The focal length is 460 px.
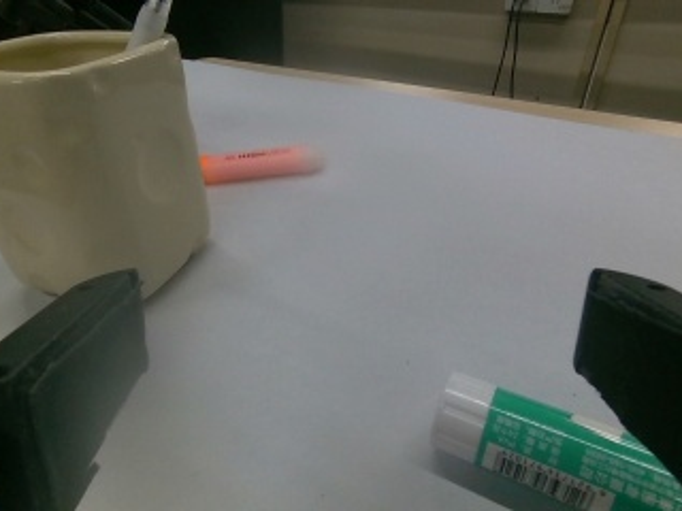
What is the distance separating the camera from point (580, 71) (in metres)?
1.325

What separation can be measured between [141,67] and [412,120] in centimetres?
27.3

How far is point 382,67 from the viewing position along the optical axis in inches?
61.32

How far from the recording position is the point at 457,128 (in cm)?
38.5

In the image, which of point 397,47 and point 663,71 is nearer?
point 663,71

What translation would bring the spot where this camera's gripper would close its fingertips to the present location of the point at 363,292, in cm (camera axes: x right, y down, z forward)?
(0.8, 1.1, 10.9)

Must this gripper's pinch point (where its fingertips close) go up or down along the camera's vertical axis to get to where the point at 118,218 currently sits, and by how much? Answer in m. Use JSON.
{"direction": "up", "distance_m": 0.021}

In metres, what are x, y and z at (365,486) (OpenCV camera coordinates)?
(0.008, 0.073, 0.145)

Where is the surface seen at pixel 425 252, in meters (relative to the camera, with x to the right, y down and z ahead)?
(0.044, -0.002, 0.247)

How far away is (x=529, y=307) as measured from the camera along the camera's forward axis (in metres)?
0.212

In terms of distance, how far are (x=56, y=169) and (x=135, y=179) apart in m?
0.029

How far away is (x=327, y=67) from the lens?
1.650 m

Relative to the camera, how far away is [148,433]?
160 millimetres

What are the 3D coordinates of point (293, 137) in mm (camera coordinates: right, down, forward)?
(-40, -98, 381)

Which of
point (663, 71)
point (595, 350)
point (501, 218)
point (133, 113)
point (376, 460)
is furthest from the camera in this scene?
point (663, 71)

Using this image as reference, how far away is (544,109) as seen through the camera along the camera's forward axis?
48.3 centimetres

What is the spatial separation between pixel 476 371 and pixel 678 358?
115 millimetres

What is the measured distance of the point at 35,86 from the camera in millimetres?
146

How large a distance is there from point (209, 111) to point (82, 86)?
11.83 inches

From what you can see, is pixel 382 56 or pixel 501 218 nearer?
pixel 501 218

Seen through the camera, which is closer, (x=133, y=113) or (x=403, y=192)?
(x=133, y=113)

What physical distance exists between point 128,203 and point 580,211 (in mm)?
245

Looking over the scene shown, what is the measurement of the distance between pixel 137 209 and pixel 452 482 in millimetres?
155

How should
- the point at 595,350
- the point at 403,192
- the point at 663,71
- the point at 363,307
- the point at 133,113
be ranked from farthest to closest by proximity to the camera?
the point at 663,71 > the point at 403,192 > the point at 363,307 > the point at 133,113 > the point at 595,350

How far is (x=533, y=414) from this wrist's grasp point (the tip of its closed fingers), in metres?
0.071

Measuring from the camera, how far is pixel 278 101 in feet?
1.496

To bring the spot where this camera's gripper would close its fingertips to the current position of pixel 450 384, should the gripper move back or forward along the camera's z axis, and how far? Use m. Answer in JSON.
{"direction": "forward", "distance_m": 0.034}
